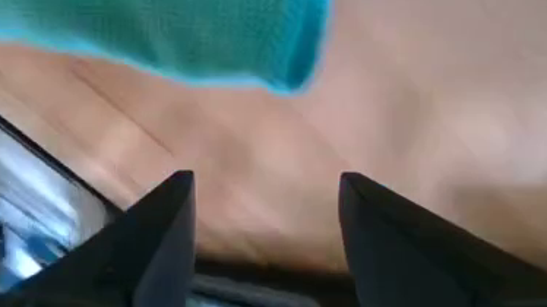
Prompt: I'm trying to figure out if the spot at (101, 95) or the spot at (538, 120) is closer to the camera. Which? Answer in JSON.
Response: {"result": "spot at (538, 120)"}

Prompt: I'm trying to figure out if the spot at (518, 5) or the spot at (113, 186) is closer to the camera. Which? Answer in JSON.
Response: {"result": "spot at (518, 5)"}

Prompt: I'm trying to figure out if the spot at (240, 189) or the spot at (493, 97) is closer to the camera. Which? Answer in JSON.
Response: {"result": "spot at (493, 97)"}

